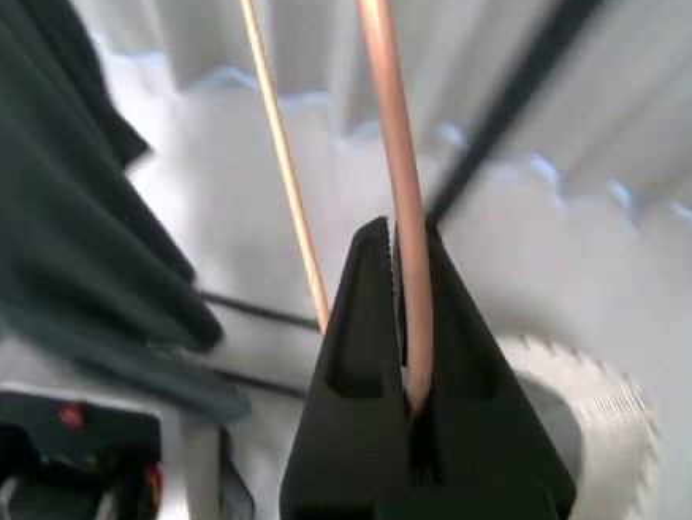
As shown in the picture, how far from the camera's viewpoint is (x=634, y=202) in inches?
52.92

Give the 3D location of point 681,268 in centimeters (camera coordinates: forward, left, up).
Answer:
(131.2, -87.3, -2.2)

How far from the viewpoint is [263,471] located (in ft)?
3.384

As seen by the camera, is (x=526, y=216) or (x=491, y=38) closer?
(x=491, y=38)

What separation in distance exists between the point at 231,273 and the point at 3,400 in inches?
18.93

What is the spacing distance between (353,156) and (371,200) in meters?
0.129

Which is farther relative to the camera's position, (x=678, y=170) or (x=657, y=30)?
(x=678, y=170)

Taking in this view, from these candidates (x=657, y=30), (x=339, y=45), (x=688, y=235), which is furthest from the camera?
(x=688, y=235)

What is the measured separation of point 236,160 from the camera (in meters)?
1.217

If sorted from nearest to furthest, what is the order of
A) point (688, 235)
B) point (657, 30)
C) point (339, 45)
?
point (657, 30) < point (339, 45) < point (688, 235)

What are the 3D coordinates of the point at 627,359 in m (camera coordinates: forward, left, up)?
(1.213, -0.674, -0.236)

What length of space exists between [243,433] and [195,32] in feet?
2.831

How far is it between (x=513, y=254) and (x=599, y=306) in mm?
244

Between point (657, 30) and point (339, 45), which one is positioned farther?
point (339, 45)

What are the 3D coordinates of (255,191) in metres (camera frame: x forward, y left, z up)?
(1.203, 0.211, 0.162)

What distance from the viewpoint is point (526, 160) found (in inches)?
52.34

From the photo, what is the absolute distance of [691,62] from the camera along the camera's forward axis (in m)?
0.912

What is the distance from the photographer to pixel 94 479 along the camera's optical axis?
2.561 feet

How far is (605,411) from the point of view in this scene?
0.764 m

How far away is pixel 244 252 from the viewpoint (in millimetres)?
1153

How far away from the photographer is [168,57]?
3.848ft

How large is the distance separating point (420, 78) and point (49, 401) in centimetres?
94.4

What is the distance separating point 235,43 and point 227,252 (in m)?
0.472
